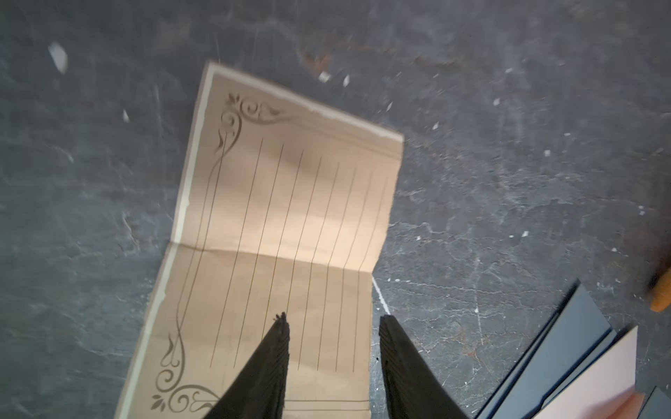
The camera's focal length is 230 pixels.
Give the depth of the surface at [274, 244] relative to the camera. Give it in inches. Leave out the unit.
5.8
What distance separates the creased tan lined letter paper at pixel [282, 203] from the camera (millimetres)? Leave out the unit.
146
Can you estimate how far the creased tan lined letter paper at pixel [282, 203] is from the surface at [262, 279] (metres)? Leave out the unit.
0.047
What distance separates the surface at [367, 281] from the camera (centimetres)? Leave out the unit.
17.2
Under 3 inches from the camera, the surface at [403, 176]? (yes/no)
No
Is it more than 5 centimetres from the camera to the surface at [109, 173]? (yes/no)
Yes
